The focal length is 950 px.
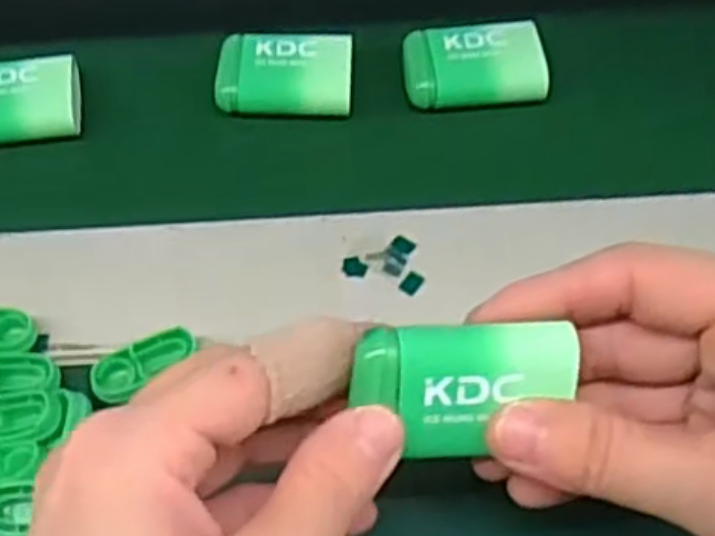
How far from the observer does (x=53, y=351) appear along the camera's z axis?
292 mm

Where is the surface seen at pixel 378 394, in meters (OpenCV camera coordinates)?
(0.005, 0.029, 0.218)

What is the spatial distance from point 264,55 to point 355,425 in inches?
7.31

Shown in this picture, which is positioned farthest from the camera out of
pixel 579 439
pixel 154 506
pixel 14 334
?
pixel 14 334

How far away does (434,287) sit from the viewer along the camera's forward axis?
1.024 ft

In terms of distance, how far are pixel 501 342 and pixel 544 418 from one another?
19 millimetres

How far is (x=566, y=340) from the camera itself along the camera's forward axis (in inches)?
8.73

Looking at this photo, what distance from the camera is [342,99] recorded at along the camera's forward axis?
354 millimetres

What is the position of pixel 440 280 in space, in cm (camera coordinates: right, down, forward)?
(2.7, 0.4, 31.4)

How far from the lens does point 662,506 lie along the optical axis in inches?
8.04

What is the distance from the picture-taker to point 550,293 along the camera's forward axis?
227 millimetres

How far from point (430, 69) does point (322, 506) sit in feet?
0.660

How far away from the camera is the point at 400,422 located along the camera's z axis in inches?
8.60

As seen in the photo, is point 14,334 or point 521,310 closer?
point 521,310

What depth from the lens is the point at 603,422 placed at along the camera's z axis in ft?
0.699

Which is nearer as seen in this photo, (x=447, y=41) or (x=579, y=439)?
(x=579, y=439)

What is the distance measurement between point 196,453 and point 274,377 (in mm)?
25

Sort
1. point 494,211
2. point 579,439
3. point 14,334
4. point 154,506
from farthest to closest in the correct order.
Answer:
point 494,211
point 14,334
point 579,439
point 154,506

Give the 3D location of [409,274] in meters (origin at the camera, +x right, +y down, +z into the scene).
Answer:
(0.017, 0.002, 0.314)

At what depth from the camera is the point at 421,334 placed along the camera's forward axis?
21.8 cm

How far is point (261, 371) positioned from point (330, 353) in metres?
0.018

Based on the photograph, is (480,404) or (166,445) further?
(480,404)

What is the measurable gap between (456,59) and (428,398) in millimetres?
177
